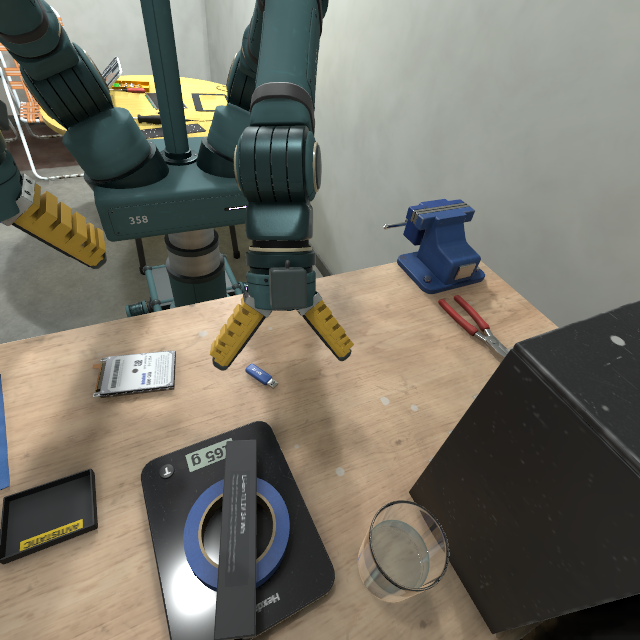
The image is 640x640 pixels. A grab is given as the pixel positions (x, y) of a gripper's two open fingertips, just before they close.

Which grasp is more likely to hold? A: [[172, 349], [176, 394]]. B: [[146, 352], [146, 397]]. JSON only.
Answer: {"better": "B", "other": "slips"}

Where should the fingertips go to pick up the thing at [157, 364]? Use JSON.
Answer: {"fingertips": [[130, 400], [136, 352]]}

